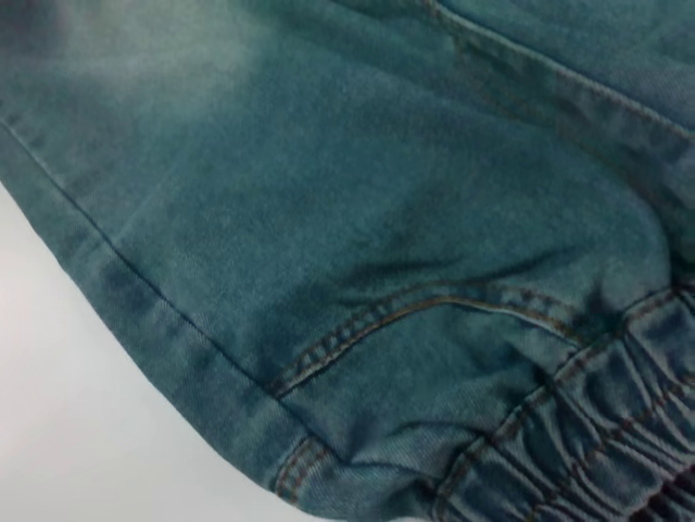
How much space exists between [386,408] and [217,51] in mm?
201

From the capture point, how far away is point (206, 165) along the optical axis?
0.295 m

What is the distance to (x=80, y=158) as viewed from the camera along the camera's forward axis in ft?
1.074

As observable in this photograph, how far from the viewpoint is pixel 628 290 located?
0.210 metres

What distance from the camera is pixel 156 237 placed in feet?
0.937

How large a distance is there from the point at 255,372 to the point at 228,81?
5.82 inches

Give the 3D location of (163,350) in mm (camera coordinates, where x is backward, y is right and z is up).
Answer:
(-260, -75, -34)

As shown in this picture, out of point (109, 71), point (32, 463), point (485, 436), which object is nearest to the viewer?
point (485, 436)

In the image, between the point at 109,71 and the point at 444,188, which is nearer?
the point at 444,188

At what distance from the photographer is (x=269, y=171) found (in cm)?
28.1

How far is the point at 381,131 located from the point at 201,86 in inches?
4.07

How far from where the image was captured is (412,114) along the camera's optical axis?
0.875 feet

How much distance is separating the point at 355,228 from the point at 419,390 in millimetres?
69

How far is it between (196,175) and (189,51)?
7.8 cm

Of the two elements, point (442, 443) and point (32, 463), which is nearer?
point (442, 443)

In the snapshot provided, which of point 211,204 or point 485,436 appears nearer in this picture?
point 485,436

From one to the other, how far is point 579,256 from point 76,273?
211 millimetres

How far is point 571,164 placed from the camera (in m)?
0.236

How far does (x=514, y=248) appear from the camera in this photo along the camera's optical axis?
0.229 metres

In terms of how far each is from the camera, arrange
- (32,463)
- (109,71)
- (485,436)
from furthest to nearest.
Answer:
(109,71) > (32,463) > (485,436)

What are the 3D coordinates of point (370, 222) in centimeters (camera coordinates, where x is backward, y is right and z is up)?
(-25.3, 0.6, 1.6)

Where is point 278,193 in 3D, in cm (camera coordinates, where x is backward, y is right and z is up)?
(-27.4, -3.2, 2.9)

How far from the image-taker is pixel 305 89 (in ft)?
0.963
